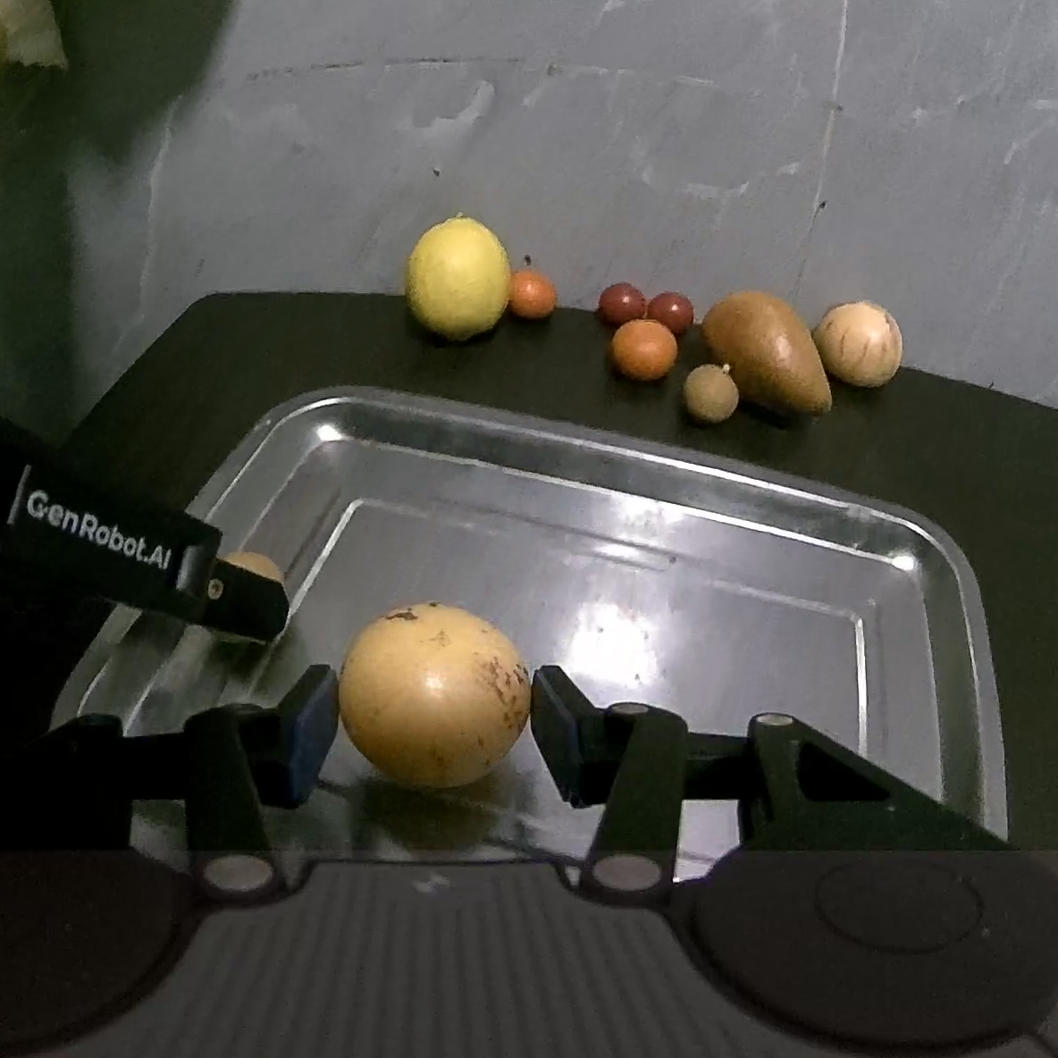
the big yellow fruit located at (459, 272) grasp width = 0.052 meters
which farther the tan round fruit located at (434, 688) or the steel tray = the steel tray
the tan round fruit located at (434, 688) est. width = 0.040 meters
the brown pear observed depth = 0.255 meters
